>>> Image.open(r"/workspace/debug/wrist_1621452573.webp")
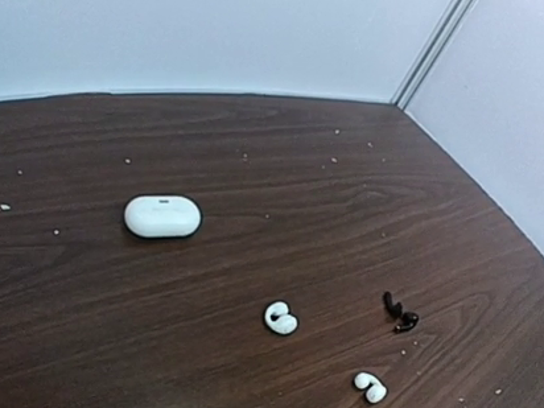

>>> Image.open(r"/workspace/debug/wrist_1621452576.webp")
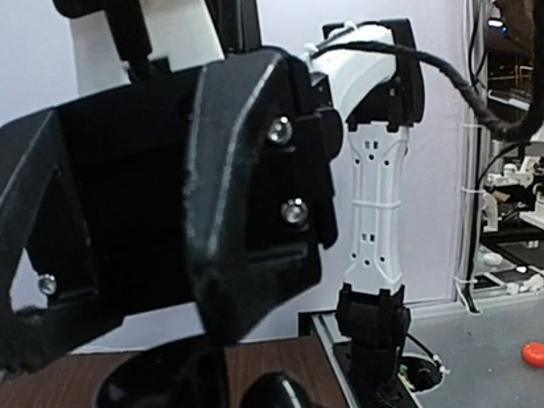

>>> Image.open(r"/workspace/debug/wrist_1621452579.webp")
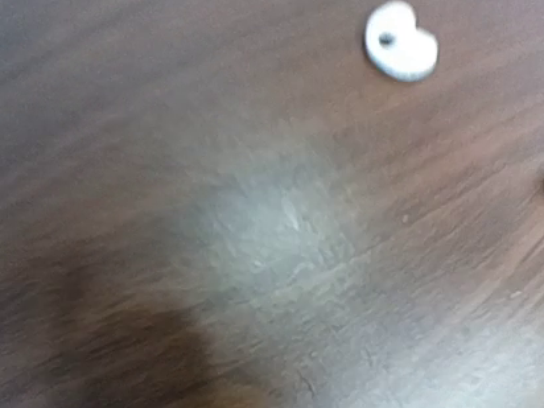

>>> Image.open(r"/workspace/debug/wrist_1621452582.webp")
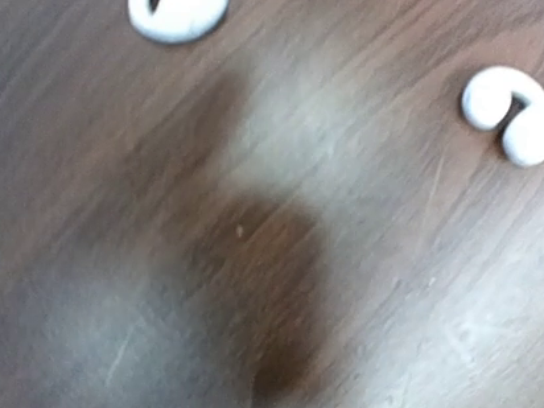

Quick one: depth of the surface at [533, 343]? Approximately 4.4 in.
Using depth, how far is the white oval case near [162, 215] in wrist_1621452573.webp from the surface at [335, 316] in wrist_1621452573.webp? About 6.9 in, straight-line.
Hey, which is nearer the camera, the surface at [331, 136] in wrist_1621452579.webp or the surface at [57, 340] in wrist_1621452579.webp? The surface at [57, 340] in wrist_1621452579.webp, by the look of it.
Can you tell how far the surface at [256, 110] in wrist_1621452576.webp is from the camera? Estimated at 3.5 in.
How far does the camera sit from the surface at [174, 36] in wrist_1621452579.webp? It's about 5.9 in away.
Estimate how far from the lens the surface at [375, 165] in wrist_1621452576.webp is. I'd say 18.7 in.
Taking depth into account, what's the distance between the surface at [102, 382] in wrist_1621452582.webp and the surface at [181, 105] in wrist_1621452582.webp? Approximately 3.2 in.
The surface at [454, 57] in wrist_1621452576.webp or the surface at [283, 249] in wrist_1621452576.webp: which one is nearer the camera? The surface at [283, 249] in wrist_1621452576.webp, I think.
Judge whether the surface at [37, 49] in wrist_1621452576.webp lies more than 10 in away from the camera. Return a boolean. true
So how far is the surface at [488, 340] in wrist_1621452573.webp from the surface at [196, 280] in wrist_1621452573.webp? The distance is about 13.1 in.
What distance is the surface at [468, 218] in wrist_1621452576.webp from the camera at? Roughly 29.2 in.
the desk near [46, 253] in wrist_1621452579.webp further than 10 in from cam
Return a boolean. false
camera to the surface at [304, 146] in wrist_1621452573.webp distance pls About 23.4 in.
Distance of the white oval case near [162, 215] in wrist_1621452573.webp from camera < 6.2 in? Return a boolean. false
